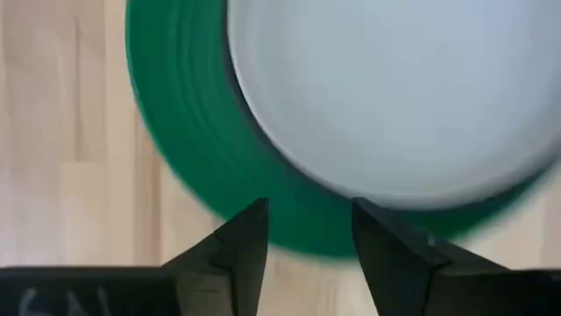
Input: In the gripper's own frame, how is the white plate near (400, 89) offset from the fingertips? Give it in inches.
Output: Go 2.2 inches right, 1.5 inches up and 2.7 inches forward.
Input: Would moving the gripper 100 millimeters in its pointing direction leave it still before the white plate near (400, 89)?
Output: No.
